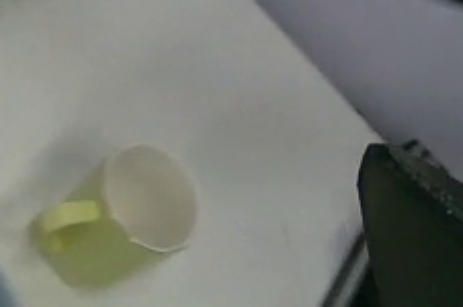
(1) To get the pale yellow mug more centred, should the arm rotate the camera a bit right?
Solution: No.
(2) If the pale yellow mug were slid sideways to the nearer side edge of the photo, which edge would it reach, left or right?
Solution: Left.
